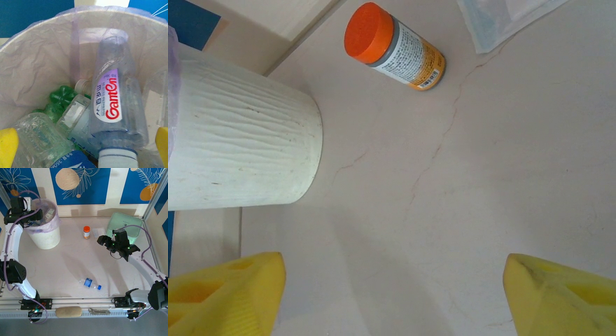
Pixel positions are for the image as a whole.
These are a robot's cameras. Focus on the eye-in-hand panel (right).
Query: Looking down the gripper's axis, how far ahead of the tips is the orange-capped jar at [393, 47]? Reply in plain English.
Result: Along the tool axis, the orange-capped jar at [393, 47] sits beyond the tool tip by 21.0 centimetres.
